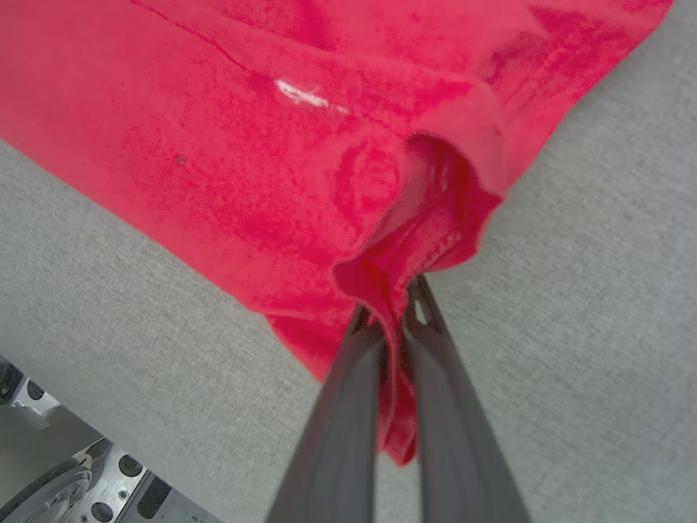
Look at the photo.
Find the real distance, not the image one, between pixel (144, 209) and pixel (205, 214). Report lengths in cm.
Answer: 2.9
How much extra distance from the camera does pixel (17, 80) have compared with pixel (685, 349) (cm)?
Answer: 4.5
How much distance separates the camera from pixel (205, 214) (cm)?
Answer: 15.7
Pixel (685, 349) to pixel (17, 80), how far (cm)?
Answer: 31.4
what is distance between pixel (565, 257) and pixel (500, 28)
Report lengths in cm.
Answer: 9.0
Compute the depth of pixel (565, 257) in camera coordinates. Report lengths in cm.
Answer: 13.2
Compare the depth of pixel (144, 209) and pixel (500, 28); which is closer to the camera?
Answer: pixel (500, 28)
Work out how far pixel (190, 225) is from the camera's viewpoint. Report lengths in cm.
Answer: 15.9
